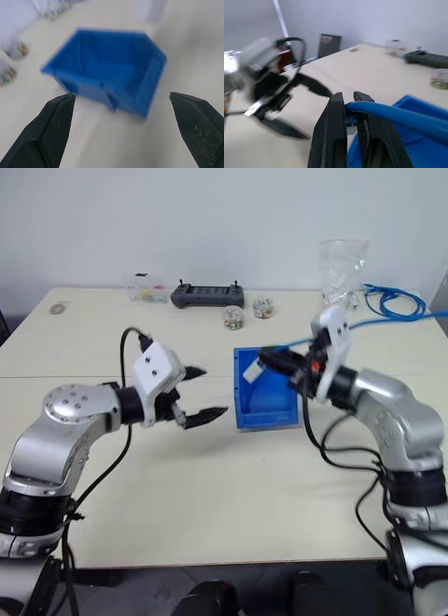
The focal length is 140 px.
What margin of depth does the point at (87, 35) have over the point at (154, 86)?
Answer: 0.066 metres
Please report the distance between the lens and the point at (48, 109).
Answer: 0.070 metres
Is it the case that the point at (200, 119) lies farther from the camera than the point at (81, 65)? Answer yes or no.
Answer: No
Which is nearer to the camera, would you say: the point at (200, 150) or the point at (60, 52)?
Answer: The point at (200, 150)
